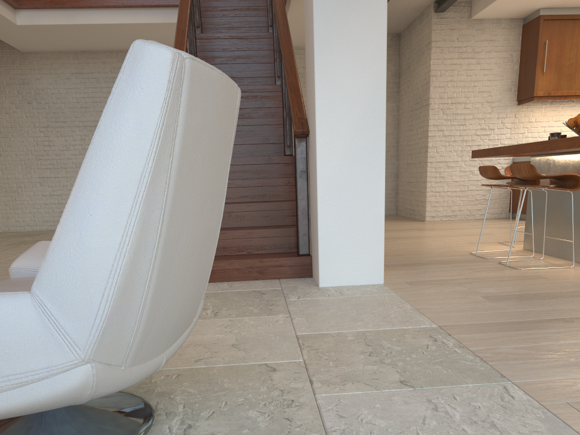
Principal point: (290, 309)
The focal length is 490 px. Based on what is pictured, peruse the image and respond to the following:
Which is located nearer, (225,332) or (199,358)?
(199,358)

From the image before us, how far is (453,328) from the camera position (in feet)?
7.74

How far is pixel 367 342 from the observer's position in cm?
220

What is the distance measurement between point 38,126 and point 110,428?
852cm

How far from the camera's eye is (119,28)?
22.8ft

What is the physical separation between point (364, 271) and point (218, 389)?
1844 mm

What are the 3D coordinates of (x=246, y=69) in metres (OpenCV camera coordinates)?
(-0.49, -2.72, 5.58)

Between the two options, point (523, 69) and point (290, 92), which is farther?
point (523, 69)

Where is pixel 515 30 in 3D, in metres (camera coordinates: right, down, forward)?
(3.23, -3.99, 7.06)

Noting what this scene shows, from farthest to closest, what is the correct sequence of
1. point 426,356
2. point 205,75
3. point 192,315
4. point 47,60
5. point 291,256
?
point 47,60 → point 291,256 → point 426,356 → point 192,315 → point 205,75

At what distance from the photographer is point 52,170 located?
8477 mm

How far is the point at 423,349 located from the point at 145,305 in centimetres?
134

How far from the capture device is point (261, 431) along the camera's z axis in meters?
1.46

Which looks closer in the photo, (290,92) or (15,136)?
(290,92)

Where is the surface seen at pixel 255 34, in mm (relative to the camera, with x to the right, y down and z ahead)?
(-420, -3311, 5952)

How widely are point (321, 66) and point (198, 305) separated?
2169mm

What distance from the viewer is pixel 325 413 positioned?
1553 mm

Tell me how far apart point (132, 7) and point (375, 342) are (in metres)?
6.69

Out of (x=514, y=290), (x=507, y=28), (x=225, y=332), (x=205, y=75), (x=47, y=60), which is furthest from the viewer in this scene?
(x=47, y=60)

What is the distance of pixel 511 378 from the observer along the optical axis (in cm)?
176

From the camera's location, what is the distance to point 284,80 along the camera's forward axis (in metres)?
4.32

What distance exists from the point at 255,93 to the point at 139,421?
4.53 m

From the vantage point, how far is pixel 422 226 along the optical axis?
23.1 ft
